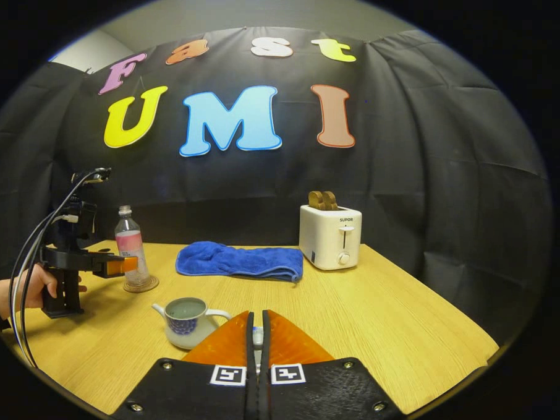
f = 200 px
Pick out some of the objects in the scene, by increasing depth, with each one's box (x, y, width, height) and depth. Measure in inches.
1. white teapot: [152, 298, 79, 51]; 7.7 in
2. clear plastic bottle: [115, 205, 35, 81]; 13.5 in
3. white toaster: [299, 205, 63, 65]; 16.9 in
4. blue towel: [176, 241, 127, 42]; 20.0 in
5. blue letter: [179, 86, 103, 70]; 21.9 in
6. yellow letter: [104, 86, 64, 62]; 22.3 in
7. brown letter: [311, 85, 44, 63]; 22.4 in

